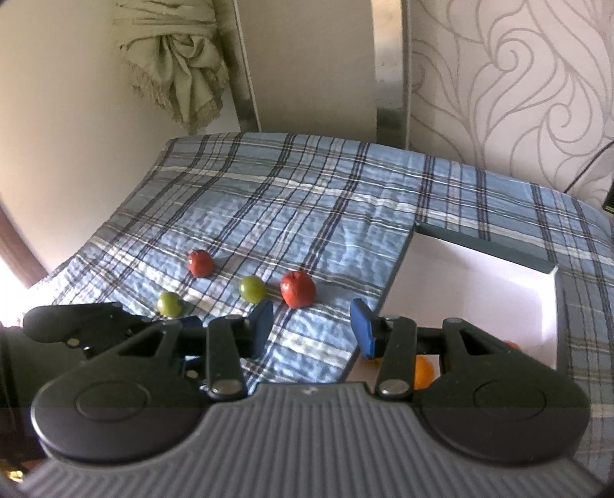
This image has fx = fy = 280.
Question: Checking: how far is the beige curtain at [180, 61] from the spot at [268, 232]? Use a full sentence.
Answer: As the crow flies, the beige curtain at [180, 61] to the spot at [268, 232] is 434 mm.

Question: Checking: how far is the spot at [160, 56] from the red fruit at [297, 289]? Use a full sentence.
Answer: As the crow flies, the spot at [160, 56] to the red fruit at [297, 289] is 539 mm.

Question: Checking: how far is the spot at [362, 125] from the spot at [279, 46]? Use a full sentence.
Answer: As the crow flies, the spot at [362, 125] to the spot at [279, 46] is 234 mm.

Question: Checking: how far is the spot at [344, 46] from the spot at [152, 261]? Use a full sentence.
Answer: As the crow flies, the spot at [344, 46] to the spot at [152, 261] is 472 mm.

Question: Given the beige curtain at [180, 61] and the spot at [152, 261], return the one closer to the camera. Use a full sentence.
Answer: The nearer to the camera, of the beige curtain at [180, 61] and the spot at [152, 261], is the spot at [152, 261].

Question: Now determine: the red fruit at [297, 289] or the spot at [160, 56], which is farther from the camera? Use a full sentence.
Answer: Given the red fruit at [297, 289] and the spot at [160, 56], the farther one from the lens is the spot at [160, 56].

